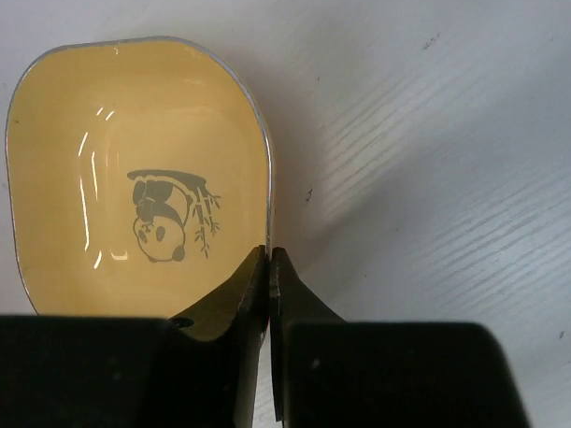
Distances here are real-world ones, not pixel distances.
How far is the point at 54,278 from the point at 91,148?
0.235ft

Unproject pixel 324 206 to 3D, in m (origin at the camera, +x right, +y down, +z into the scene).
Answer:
(0.017, -0.003, 0.163)

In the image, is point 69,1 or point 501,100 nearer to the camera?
point 501,100

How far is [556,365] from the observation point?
14.1 centimetres

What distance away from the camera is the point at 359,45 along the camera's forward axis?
14.7 cm

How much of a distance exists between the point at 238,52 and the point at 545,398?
0.19m

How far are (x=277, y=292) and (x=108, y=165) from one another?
135 mm

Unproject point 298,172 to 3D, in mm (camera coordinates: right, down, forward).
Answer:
(6, -19, 164)

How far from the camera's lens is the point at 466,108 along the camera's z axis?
138 millimetres

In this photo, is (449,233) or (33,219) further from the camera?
(33,219)

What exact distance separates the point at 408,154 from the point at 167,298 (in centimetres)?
13.7

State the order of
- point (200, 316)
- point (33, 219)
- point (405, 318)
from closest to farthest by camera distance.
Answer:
point (200, 316) < point (405, 318) < point (33, 219)

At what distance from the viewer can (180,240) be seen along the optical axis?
182mm

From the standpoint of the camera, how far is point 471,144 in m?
0.14

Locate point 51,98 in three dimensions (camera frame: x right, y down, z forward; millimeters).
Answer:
(-110, -54, 171)

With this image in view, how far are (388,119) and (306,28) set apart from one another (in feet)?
0.17

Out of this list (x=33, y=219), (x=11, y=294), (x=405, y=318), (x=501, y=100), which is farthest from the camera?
(x=11, y=294)

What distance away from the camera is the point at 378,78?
147 mm

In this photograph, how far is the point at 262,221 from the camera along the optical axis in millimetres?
167

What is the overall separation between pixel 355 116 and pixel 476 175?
5.3 cm

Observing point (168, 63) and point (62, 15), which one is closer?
point (168, 63)

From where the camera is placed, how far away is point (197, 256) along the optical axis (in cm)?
18.0

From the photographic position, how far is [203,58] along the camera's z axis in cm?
14.6
